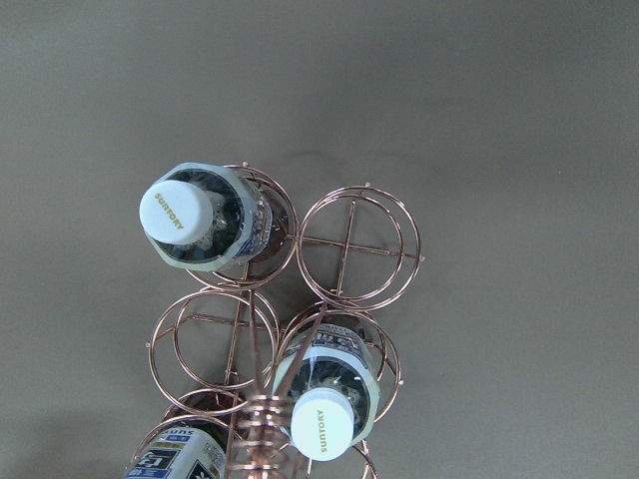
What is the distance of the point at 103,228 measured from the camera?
425 millimetres

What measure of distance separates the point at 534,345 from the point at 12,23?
572mm

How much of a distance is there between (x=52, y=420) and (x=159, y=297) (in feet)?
0.482

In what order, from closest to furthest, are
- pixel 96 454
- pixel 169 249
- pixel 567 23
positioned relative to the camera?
pixel 169 249
pixel 96 454
pixel 567 23

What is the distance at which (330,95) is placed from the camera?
0.437 m

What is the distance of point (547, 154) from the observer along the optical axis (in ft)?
1.459

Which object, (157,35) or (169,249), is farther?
(157,35)

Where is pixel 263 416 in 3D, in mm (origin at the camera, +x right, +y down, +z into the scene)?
(-32, 99, 264)

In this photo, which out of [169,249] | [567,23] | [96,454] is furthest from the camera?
[567,23]

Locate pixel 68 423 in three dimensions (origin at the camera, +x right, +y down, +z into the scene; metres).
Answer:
(-0.229, 0.165, 0.421)

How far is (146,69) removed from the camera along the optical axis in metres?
0.429

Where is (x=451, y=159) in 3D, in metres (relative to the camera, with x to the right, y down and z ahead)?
(0.125, -0.079, 0.441)

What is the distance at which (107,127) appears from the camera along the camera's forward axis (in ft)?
1.401

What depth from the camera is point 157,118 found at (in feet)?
1.408

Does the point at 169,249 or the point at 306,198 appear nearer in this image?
the point at 169,249

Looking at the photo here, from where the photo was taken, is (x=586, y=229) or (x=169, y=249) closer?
(x=169, y=249)

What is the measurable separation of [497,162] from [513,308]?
0.140 metres

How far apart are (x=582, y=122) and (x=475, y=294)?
197 mm

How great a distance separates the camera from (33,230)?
1.385 feet

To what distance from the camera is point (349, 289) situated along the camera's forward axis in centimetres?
43.5

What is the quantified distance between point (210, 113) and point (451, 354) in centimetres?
32.0

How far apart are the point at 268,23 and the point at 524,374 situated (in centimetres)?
41.0

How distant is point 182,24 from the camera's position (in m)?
0.432
